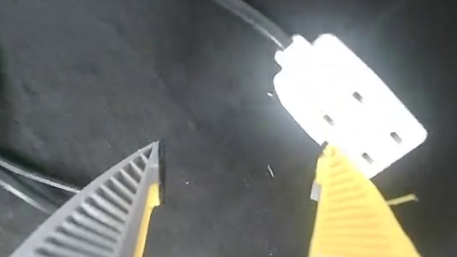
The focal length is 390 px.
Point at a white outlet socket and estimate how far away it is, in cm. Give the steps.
Position in the image: (349, 105)
Opposite edges: (310, 136), (374, 72)
Span in pixels = √((374 − 310)² + (136 − 72)²) = 91 px
True span ≈ 3.3 cm
Distance from the camera = focal length × true span ÷ span in pixels = 390 × 3.3 ÷ 91 = 14.1 cm
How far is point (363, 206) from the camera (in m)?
0.097
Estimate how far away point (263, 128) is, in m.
0.152
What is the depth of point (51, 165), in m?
0.155
